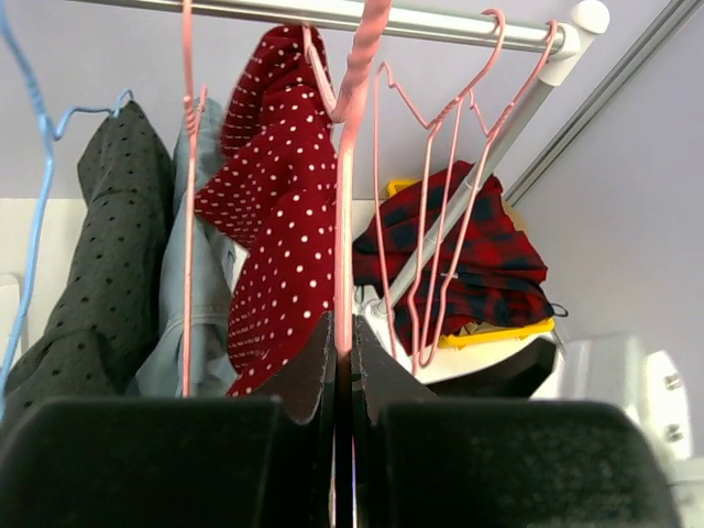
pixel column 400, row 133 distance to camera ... 31.5 inches
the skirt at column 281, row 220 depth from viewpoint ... 10.0 inches
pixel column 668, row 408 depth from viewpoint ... 5.3 inches
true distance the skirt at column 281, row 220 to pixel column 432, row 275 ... 18.3 inches
